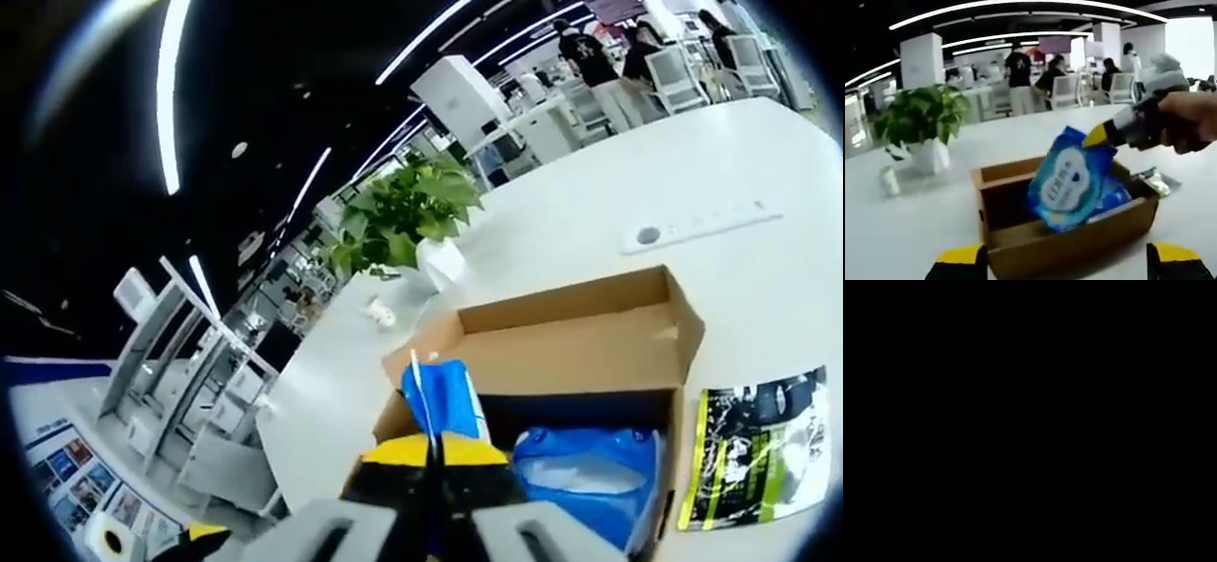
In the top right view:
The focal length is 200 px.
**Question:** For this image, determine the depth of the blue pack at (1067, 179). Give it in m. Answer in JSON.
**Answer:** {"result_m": 0.310}

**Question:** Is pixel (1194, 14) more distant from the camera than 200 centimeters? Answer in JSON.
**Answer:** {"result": true}

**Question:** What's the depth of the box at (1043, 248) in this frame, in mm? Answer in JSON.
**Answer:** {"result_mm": 242}

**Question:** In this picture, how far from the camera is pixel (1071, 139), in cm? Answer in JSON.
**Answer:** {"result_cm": 32.0}

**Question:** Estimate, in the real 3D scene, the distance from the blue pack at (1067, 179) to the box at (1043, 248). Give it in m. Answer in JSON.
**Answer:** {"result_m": 0.116}

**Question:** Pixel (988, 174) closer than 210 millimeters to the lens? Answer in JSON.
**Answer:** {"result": false}

